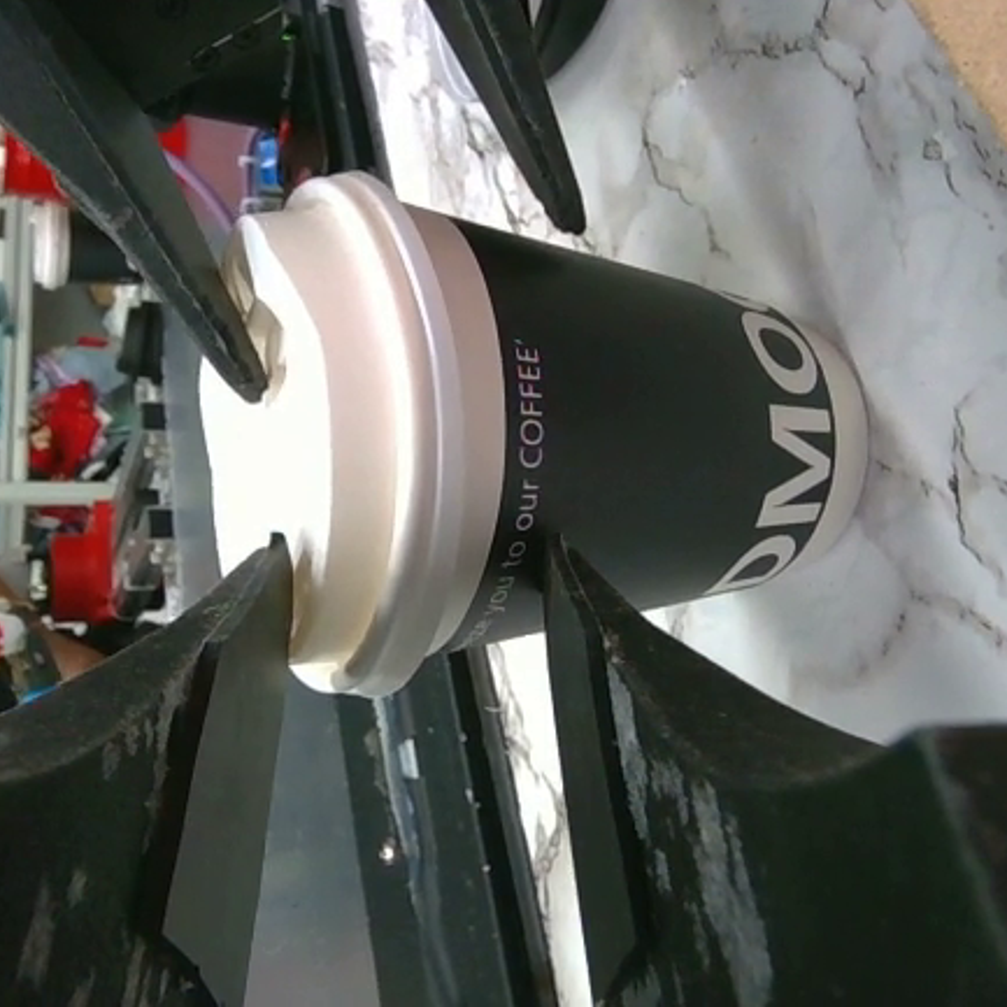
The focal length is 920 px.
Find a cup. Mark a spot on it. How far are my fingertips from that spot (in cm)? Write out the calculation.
Where the fingertips would meet: at (420, 574), depth ≈ 14.9 cm
Cup: at (484, 391), depth ≈ 13.6 cm
Ahead = object depth - fingertip depth = 13.6 - 14.9 = -1.3 cm
Right of the fingertips ≈ 1.0 cm
Down from the fingertips ≈ -2.9 cm
Straight-line distance = √(ahead² + right² + down²) = √((-1.3)² + 1.0² + (-2.9)²) = 3.3 cm
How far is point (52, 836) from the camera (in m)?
0.060
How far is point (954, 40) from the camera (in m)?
0.093
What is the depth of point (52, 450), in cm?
213.7
